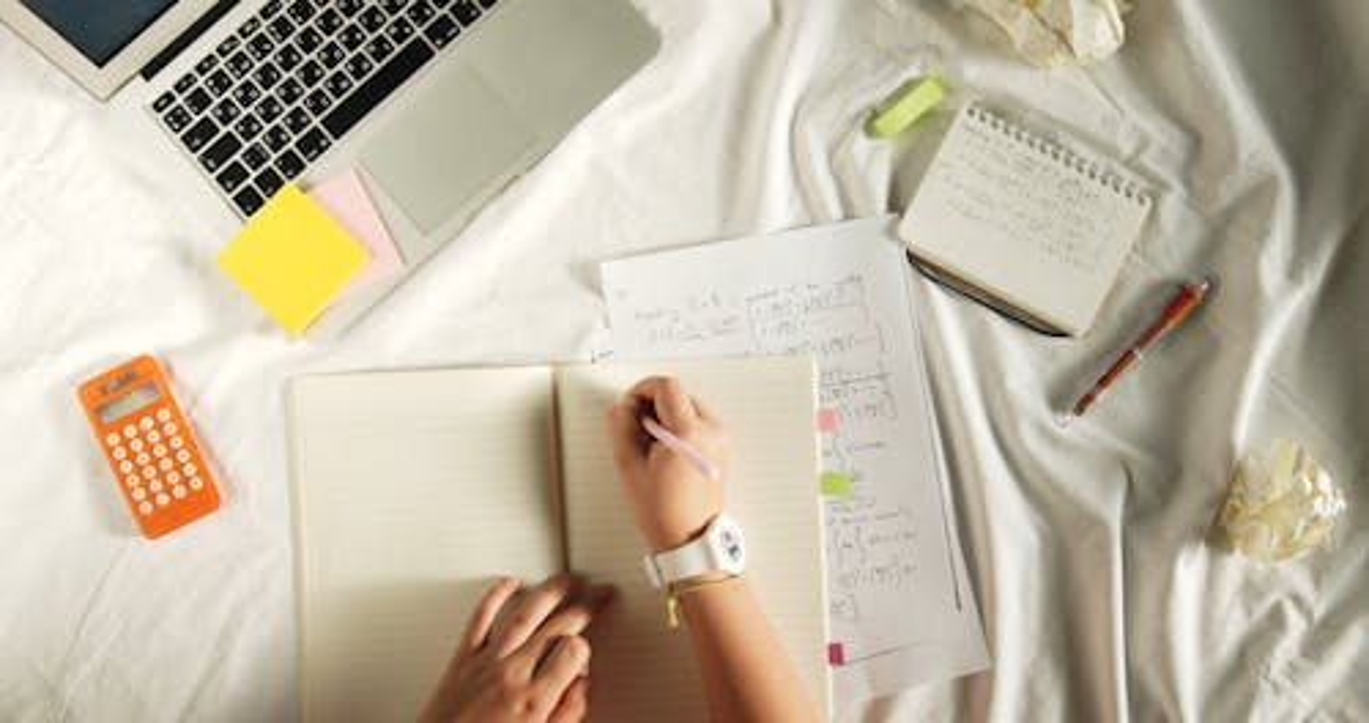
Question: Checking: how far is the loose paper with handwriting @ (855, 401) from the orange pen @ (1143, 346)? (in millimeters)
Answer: About 200 millimeters.

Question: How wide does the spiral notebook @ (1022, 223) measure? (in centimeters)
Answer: About 14.7 centimeters.

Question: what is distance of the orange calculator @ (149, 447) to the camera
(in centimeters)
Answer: About 123.0 centimeters.

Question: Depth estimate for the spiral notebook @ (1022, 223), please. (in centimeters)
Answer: About 127.1 centimeters.

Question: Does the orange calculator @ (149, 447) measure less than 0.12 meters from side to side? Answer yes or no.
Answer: Yes.

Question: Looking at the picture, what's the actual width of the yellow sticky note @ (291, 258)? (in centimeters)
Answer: About 8.2 centimeters.

